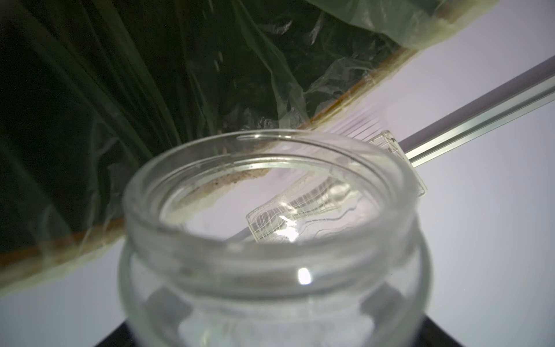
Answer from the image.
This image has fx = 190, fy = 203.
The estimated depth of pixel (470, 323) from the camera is 36.1 centimetres.
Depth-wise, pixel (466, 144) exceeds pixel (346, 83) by 16.6 centimetres.
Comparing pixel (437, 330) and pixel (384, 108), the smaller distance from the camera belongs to pixel (437, 330).
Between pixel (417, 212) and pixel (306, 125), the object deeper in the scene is pixel (417, 212).
